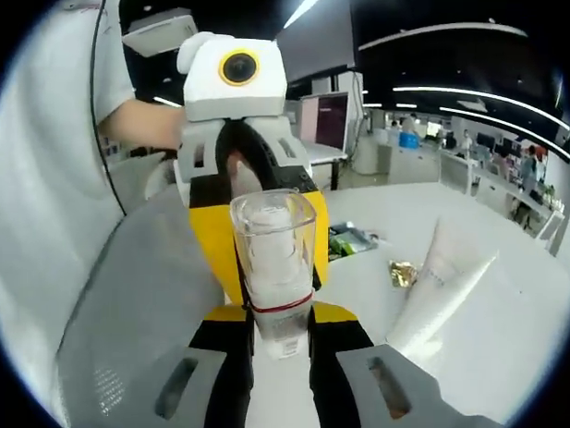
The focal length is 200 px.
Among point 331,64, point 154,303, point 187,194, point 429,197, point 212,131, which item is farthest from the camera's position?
point 429,197

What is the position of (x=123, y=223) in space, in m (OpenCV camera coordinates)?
(-0.223, 0.012, 0.202)

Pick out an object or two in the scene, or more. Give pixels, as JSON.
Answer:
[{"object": "white table", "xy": [507, 336]}]

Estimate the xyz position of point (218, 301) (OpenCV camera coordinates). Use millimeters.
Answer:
(-107, 141, 279)

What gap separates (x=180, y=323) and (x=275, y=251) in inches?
10.52

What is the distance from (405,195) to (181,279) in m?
0.803

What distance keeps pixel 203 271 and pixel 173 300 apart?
3.51 inches

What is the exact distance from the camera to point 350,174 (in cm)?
366.1

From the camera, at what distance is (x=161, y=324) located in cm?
22.1

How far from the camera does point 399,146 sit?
2.592 meters

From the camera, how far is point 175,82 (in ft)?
10.717

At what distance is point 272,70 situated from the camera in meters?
0.111

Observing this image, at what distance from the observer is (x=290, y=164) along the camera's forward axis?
11.7cm

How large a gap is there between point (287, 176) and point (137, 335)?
31.6 cm

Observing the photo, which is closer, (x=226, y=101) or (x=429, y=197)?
(x=226, y=101)

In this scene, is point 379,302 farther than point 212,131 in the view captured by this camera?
Yes

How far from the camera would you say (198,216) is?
0.282 ft

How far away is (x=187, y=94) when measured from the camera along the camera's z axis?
10.6cm
